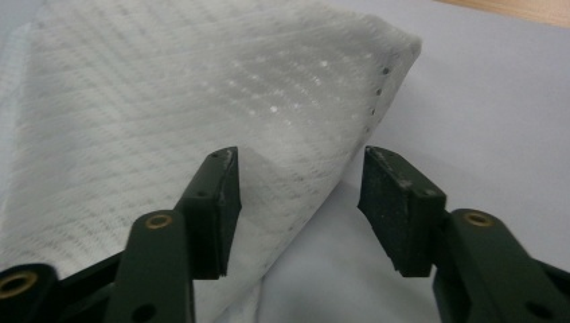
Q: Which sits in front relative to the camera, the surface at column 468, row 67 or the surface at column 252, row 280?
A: surface at column 252, row 280
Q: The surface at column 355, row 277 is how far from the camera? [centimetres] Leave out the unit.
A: 11.1
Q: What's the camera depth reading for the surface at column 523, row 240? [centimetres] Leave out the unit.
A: 10.6
